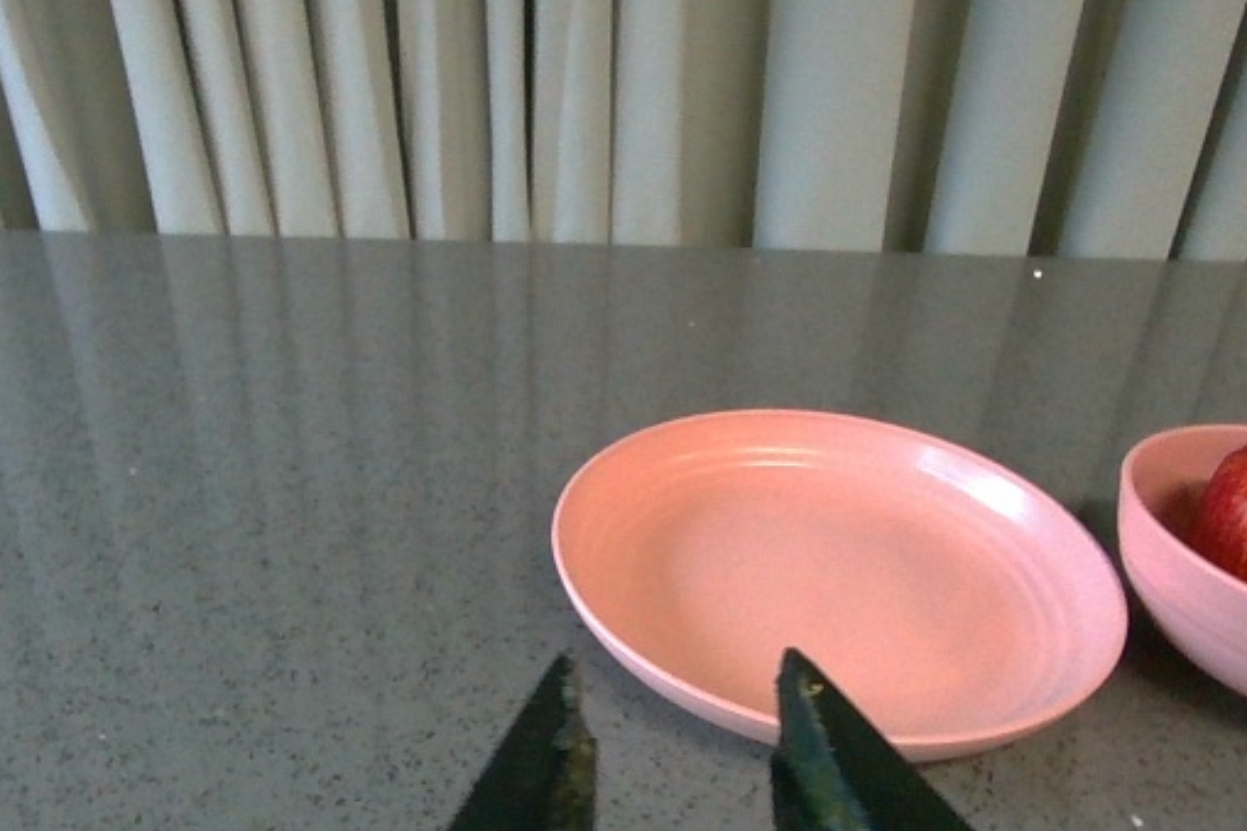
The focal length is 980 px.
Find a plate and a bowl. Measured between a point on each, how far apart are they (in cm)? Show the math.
Plate: at (841, 565), depth ≈ 37.5 cm
Bowl: at (1235, 616), depth ≈ 28.1 cm
Offset in the image plane ≈ 9.0 cm
Depth offset = 37.5 − 28.1 = 9.4 cm
Total distance = √(offset in the image plane² + depth offset²) = √(9.0² + 9.4²) = 13.0 cm
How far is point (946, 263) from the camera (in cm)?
70.8
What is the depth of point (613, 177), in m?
0.716
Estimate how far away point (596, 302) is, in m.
0.630
